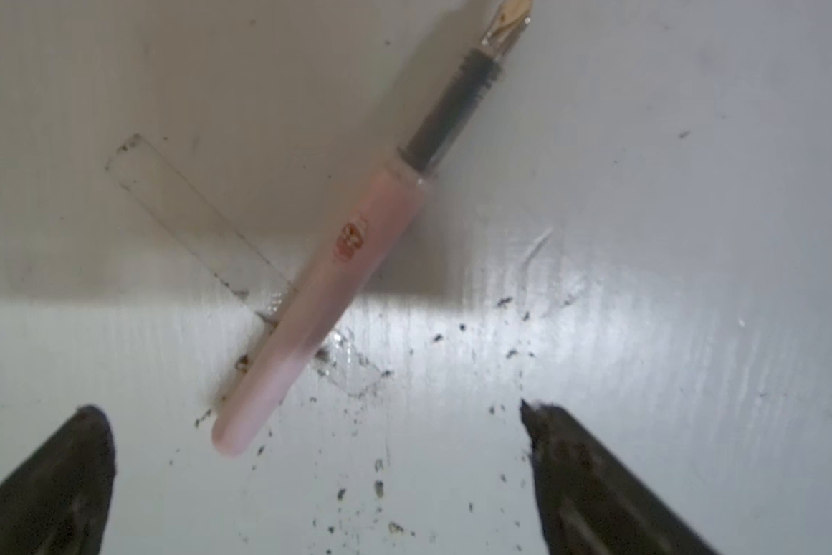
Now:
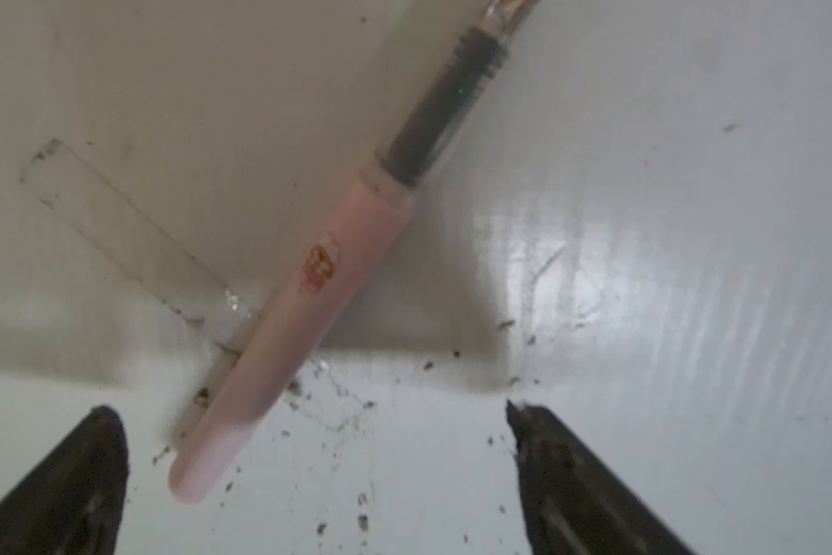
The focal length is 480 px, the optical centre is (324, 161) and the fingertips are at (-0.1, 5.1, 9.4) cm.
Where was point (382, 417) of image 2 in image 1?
[397, 385]
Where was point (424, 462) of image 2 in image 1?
[434, 429]
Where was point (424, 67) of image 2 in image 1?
[437, 79]
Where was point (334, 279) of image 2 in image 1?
[362, 250]
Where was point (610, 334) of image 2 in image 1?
[593, 312]
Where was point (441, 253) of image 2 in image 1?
[449, 235]
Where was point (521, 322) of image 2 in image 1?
[516, 299]
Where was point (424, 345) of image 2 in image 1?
[434, 318]
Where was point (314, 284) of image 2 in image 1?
[346, 254]
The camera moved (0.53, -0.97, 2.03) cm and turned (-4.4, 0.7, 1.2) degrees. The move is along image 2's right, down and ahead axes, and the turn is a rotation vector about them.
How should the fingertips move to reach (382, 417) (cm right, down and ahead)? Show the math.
Same point in image 1: (397, 385)
Lens distortion: small
Corrected for the turn = (397, 385) rotated by (4.4, -0.7, -1.2) degrees = (393, 340)
Parallax in y = 340 - 417 = -77 px
Pixels from centre = 340 - 161 = 179 px
Depth = (focal length × move down - pixels from centre × move ahead) / parallax = (480 × (-0.97) - 179 × 2.03) / (-77) = (-465.6 - 363.37) / (-77) = -828.97 / (-77) = 10.8 cm
Right of the camera ≈ 1.3 cm
Down from the camera ≈ 5.4 cm
From the fingertips = (right, down, depth) - fingertips = (1.3, 5.4, 10.8) - (-0.1, 5.1, 9.4) = (1.4, 0.3, 1.4) cm
Is that point where the fingertips would close? maybe
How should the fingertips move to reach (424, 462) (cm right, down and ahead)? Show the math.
Same point in image 1: (434, 429)
Lens distortion: small
Corrected for the turn = (434, 429) rotated by (4.4, -0.7, -1.2) degrees = (429, 380)
Parallax in y = 380 - 462 = -82 px
Pixels from centre = 380 - 161 = 219 px
Depth = (focal length × move down - pixels from centre × move ahead) / parallax = (480 × (-0.97) - 219 × 2.03) / (-82) = (-465.6 - 444.57) / (-82) = -910.17 / (-82) = 11.1 cm
Right of the camera ≈ 2.3 cm
Down from the camera ≈ 6.5 cm
From the fingertips = (right, down, depth) - fingertips = (2.3, 6.5, 11.1) - (-0.1, 5.1, 9.4) = (2.4, 1.4, 1.7) cm
Is that point where the fingertips would close? no
